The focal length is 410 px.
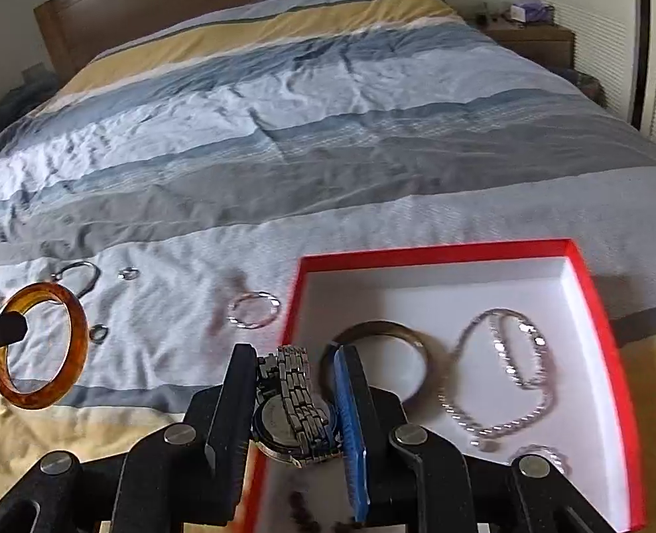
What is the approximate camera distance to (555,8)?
1309mm

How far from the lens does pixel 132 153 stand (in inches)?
25.80

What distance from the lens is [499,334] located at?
0.861 ft

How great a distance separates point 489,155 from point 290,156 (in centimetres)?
24.5

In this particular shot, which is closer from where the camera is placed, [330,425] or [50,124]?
[330,425]

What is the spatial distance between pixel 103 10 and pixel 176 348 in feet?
6.145

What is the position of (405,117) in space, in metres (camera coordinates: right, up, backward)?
(0.113, 0.211, -0.548)

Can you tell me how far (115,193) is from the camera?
0.535 meters

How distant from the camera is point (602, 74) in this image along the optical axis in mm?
1160

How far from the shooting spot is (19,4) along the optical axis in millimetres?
1282

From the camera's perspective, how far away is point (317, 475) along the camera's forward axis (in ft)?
0.711

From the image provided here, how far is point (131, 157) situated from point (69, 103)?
869 millimetres

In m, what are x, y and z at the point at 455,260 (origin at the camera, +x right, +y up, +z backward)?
(0.092, 0.004, -0.285)

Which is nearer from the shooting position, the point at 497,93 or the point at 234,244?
the point at 234,244

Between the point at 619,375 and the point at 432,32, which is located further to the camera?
the point at 432,32

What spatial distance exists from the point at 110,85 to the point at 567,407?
151.4cm

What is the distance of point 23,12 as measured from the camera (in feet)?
4.312

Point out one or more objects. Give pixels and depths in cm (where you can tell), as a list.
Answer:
- silver metal-link wristwatch [293, 411]: 10.4 cm
- red box [585, 278]: 23.5 cm
- necklace [505, 364]
- brown bangle [409, 345]
- amber bangle [41, 348]
- hoop bangle [77, 274]
